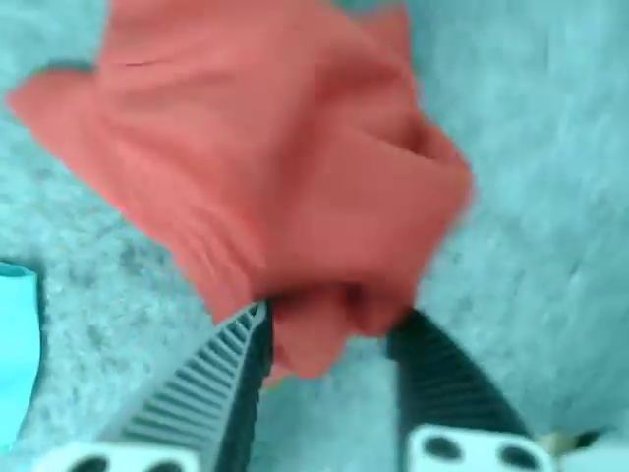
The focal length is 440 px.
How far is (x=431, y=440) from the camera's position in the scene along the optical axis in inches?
2.85

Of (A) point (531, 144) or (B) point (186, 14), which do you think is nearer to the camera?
(B) point (186, 14)

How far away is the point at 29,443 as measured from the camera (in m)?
0.243

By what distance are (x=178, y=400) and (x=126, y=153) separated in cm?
13.1

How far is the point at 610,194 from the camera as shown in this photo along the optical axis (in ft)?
0.769

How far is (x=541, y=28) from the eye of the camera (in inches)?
8.15

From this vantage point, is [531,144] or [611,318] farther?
[611,318]

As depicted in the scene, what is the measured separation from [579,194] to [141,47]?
8.76 inches

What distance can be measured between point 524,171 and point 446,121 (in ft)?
0.162

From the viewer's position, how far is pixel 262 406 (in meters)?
0.252

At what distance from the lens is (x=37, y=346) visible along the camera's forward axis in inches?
8.71

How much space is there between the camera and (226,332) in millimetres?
106

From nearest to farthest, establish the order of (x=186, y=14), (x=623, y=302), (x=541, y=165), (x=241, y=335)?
1. (x=241, y=335)
2. (x=186, y=14)
3. (x=541, y=165)
4. (x=623, y=302)

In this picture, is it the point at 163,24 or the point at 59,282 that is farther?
the point at 59,282

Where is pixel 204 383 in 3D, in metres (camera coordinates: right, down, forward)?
(-0.022, 0.029, 0.090)

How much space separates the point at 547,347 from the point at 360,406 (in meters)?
0.113

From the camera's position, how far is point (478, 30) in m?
0.205

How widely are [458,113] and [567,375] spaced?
16.9cm

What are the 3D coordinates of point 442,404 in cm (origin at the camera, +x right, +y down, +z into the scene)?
(2.5, 3.2, 8.6)

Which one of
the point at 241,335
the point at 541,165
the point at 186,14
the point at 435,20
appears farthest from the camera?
the point at 541,165

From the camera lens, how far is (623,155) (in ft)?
0.751

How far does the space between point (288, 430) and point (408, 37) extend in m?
0.217

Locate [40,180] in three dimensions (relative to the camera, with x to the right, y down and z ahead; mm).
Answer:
(-127, -27, 208)
